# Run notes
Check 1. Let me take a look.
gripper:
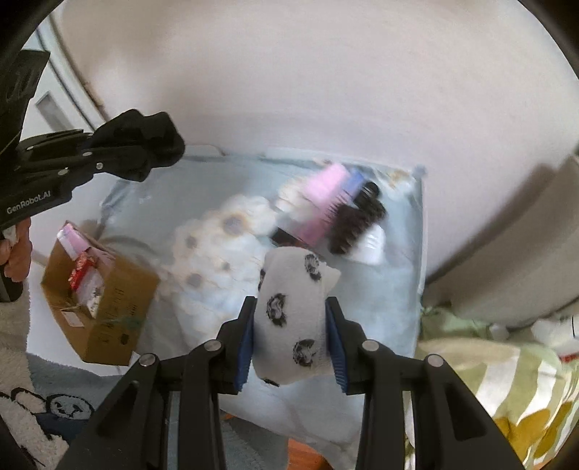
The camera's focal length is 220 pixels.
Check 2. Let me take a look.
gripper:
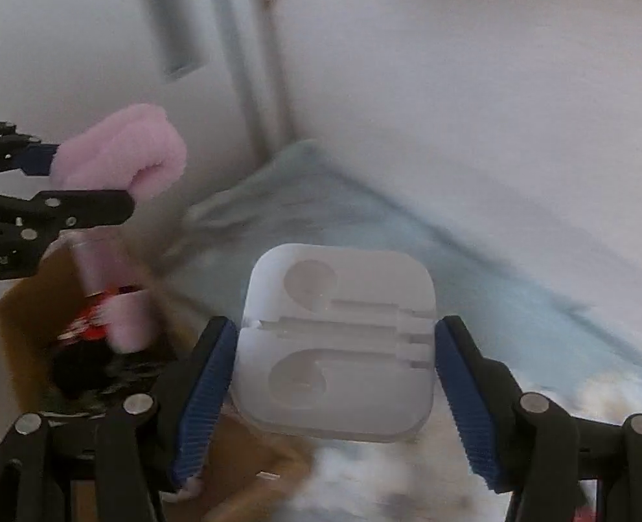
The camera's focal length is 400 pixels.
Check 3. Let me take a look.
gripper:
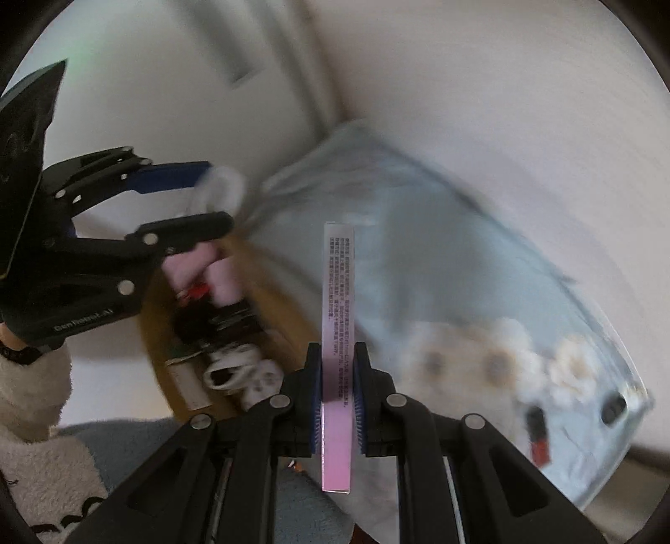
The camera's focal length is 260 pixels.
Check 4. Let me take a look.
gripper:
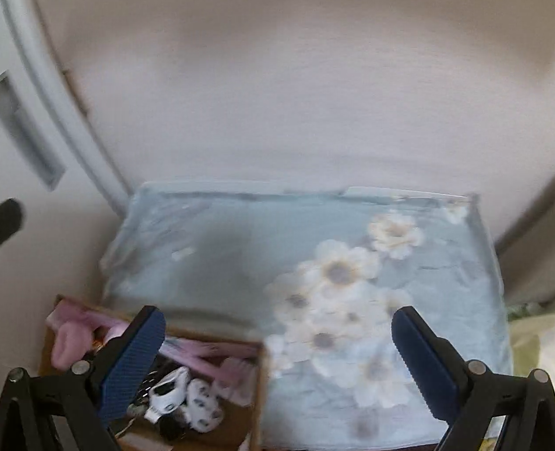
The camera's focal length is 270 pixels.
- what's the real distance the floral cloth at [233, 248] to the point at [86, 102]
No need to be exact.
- about 345 millimeters
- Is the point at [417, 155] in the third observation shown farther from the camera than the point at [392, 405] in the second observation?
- yes
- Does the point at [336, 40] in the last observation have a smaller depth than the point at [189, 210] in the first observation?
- yes
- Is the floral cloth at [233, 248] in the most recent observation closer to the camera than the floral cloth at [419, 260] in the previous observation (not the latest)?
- no
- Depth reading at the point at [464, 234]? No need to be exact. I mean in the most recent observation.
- about 400 millimeters
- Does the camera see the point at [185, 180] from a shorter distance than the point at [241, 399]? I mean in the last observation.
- no
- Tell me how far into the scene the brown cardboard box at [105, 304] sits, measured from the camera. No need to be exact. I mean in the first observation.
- about 220 millimeters
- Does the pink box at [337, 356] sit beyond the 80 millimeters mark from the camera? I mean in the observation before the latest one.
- yes
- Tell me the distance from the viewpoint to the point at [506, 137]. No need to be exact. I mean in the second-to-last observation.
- about 202 millimeters
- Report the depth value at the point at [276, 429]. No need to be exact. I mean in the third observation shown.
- about 67 millimeters
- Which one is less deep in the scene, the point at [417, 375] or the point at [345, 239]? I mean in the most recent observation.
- the point at [417, 375]
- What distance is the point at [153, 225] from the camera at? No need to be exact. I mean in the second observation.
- about 494 millimeters
